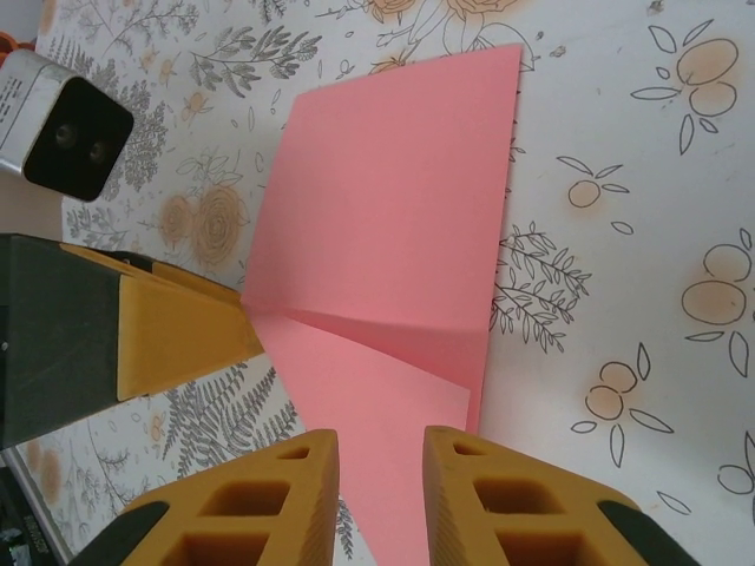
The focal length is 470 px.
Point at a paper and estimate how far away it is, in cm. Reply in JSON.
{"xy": [389, 248], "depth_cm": 17.0}
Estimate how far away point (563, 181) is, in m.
0.137
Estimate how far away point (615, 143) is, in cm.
12.9
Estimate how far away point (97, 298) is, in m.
0.131
